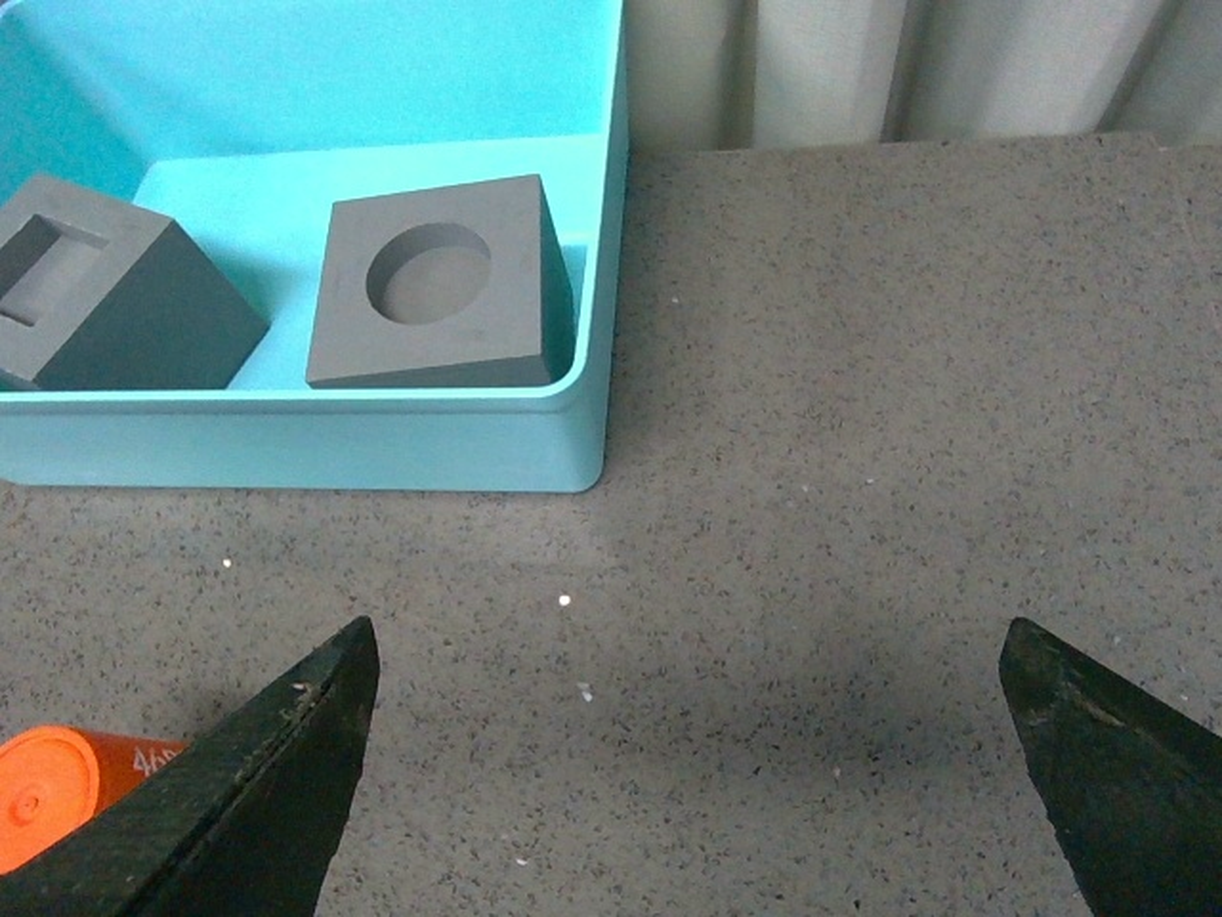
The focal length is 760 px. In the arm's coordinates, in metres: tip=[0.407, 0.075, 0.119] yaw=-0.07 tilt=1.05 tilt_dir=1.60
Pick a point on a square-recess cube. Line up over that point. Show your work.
Square-recess cube: at (117, 304)
Going straight down, the gripper lands at: (719, 806)
Gap right in the image ≈ -0.239 m
Gap up in the image ≈ 0.183 m
Image right, in the arm's axes = (cos(yaw), sin(yaw)) = (cos(-0.07), sin(-0.07)) = (0.998, -0.070)
Image up, in the arm's axes = (-sin(yaw), cos(yaw)) = (0.070, 0.998)
Move = gap right × image right + gap up × image up = -0.239 × (0.998, -0.070) + 0.183 × (0.070, 0.998) = (-0.226, 0.199) m
New position = tip + move = (0.407, 0.075) + (-0.226, 0.199) = (0.181, 0.274) m
Length of the move = √((-0.226)² + 0.199²) = 0.301 m
Lined up already (within 0.02 m)? 0.301 ≥ 0.02, so no
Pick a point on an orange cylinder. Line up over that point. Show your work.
Orange cylinder: at (62, 772)
Going straight down, the gripper lands at: (719, 806)
Gap right in the image ≈ -0.196 m
Gap up in the image ≈ 0.000 m
Image right, in the arm's axes = (cos(yaw), sin(yaw)) = (cos(-0.07), sin(-0.07)) = (0.998, -0.070)
Image up, in the arm's axes = (-sin(yaw), cos(yaw)) = (0.070, 0.998)
Move = gap right × image right + gap up × image up = -0.196 × (0.998, -0.070) + 0.000 × (0.070, 0.998) = (-0.196, 0.014) m
New position = tip + move = (0.407, 0.075) + (-0.196, 0.014) = (0.211, 0.089) m
Length of the move = √((-0.196)² + 0.014²) = 0.196 m
Lined up already (within 0.02 m)? 0.196 ≥ 0.02, so no
